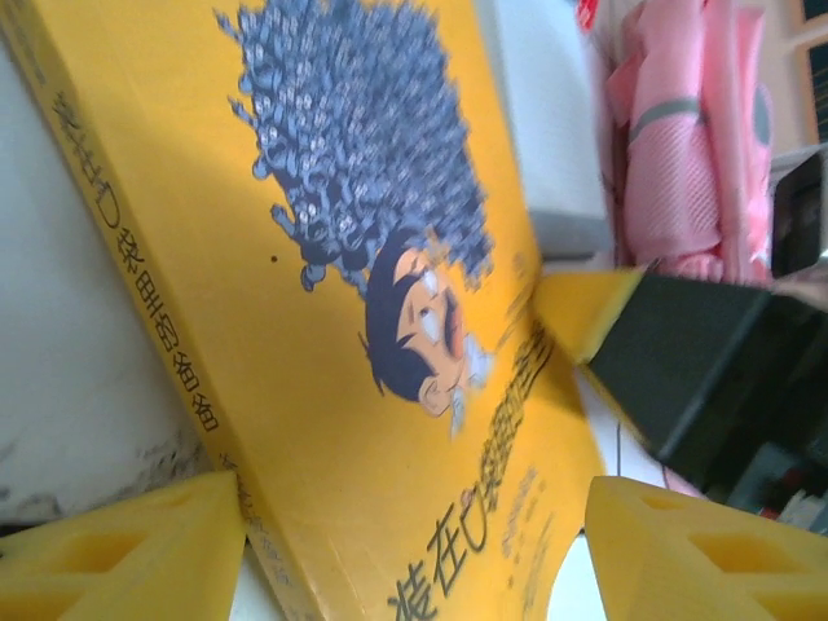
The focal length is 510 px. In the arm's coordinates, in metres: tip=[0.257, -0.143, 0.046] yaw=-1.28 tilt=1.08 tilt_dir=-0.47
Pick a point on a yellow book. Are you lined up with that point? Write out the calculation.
Yellow book: at (324, 427)
Spot straight below the gripper: (356, 493)
Error right in the picture ≈ -0.008 m
Error up in the picture ≈ 0.013 m
Picture right, in the arm's axes = (cos(yaw), sin(yaw)) = (cos(-1.28), sin(-1.28)) = (0.287, -0.958)
Picture up, in the arm's axes = (-sin(yaw), cos(yaw)) = (0.958, 0.287)
Move = error right * picture right + error up * picture up = -0.008 * (0.287, -0.958) + 0.013 * (0.958, 0.287) = (0.010, 0.011) m
Goal = tip + move = (0.257, -0.143) + (0.010, 0.011) = (0.267, -0.132) m
Distance to move = sqrt(0.010^2 + 0.011^2) = 0.015 m
Lined up (within 0.02 m)? 0.015 < 0.02, so yes
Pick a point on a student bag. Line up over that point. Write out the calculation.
Student bag: at (686, 142)
Spot straight below the gripper: (356, 493)
Error right in the picture ≈ 0.219 m
Error up in the picture ≈ 0.170 m
Picture right, in the arm's axes = (cos(yaw), sin(yaw)) = (cos(-1.28), sin(-1.28)) = (0.287, -0.958)
Picture up, in the arm's axes = (-sin(yaw), cos(yaw)) = (0.958, 0.287)
Move = error right * picture right + error up * picture up = 0.219 * (0.287, -0.958) + 0.170 * (0.958, 0.287) = (0.226, -0.161) m
Goal = tip + move = (0.257, -0.143) + (0.226, -0.161) = (0.483, -0.304) m
Distance to move = sqrt(0.226^2 + (-0.161)^2) = 0.277 m
Lined up to begin with (within 0.02 m)? 0.277 >= 0.02, so no
